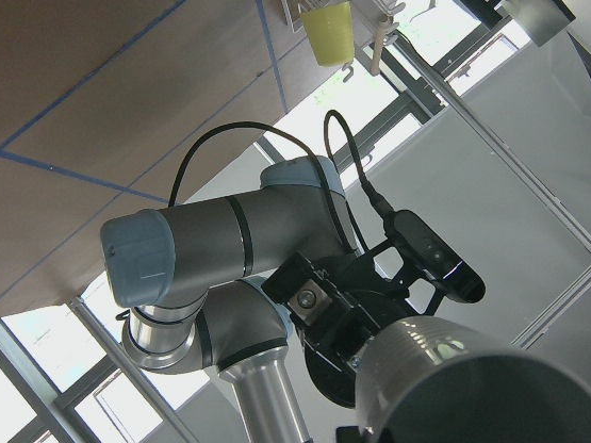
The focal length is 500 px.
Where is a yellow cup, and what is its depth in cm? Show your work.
Location: (329, 28)
Edges: (324, 7), (337, 63)
Span in pixels = sqrt((337 - 324)^2 + (63 - 7)^2) = 57 px
Actual span ≈ 8.0 cm
Distance from the camera = focal length * actual span / span in pixels = 500 * 8.0 / 57 = 70.2 cm
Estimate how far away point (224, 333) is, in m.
0.664
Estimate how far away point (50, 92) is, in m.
0.578
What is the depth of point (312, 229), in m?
0.487
